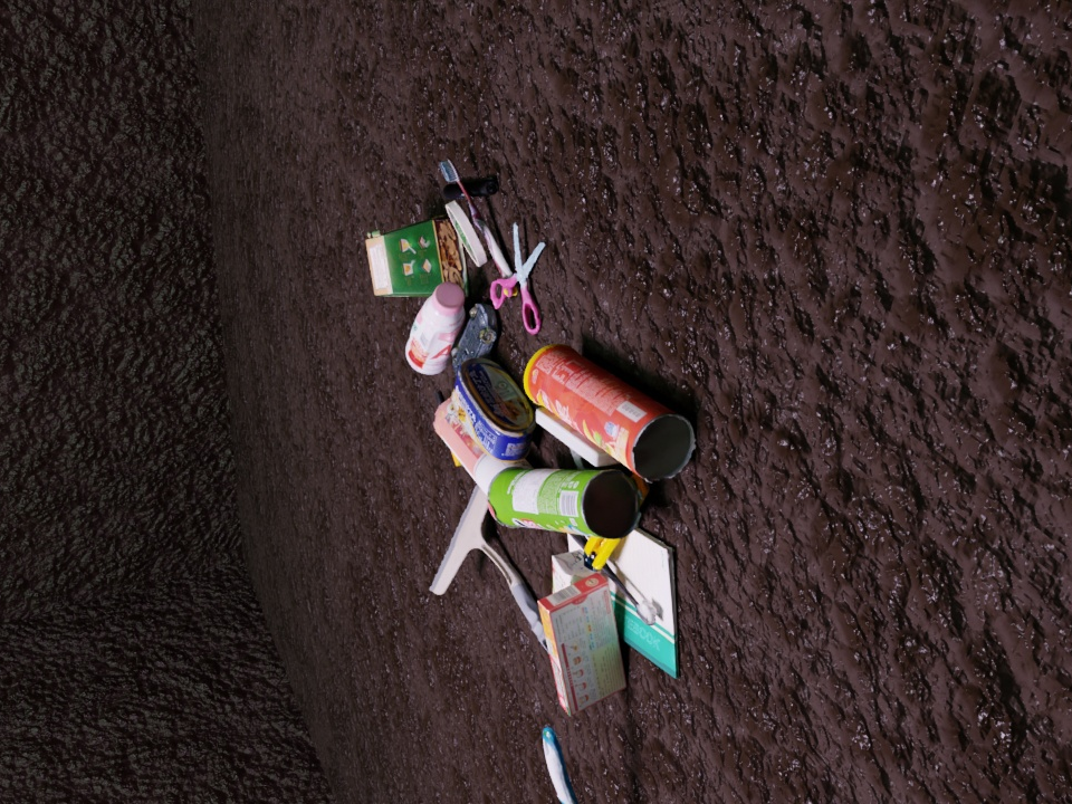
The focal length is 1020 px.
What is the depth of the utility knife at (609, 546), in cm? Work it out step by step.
Opposite edges: (641, 478), (588, 567)
Actual size across the line of sight ≈ 10.8 cm
Size in pixels = √((641 - 588)² + (567 - 478)²) = 104 px
Distance = focal length × actual size / size in pixels = 1020 × 10.8 / 104 = 105.9 cm
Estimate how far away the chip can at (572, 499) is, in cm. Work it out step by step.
Opposite edges: (488, 502), (639, 504)
Actual size across the line of sight ≈ 16.2 cm
Size in pixels = √((639 - 488)² + (504 - 502)²) = 151 px
Distance = focal length × actual size / size in pixels = 1020 × 16.2 / 151 = 109.4 cm
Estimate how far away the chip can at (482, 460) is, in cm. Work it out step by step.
Opposite edges: (440, 404), (501, 473)
Actual size across the line of sight ≈ 11.9 cm
Size in pixels = √((501 - 440)² + (473 - 404)²) = 92 px
Distance = focal length × actual size / size in pixels = 1020 × 11.9 / 92 = 131.9 cm
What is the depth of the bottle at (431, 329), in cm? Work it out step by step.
Opposite edges: (454, 283), (418, 373)
Actual size across the line of sight ≈ 12.9 cm
Size in pixels = √((454 - 418)² + (373 - 283)²) = 97 px
Distance = focal length × actual size / size in pixels = 1020 × 12.9 / 97 = 135.6 cm
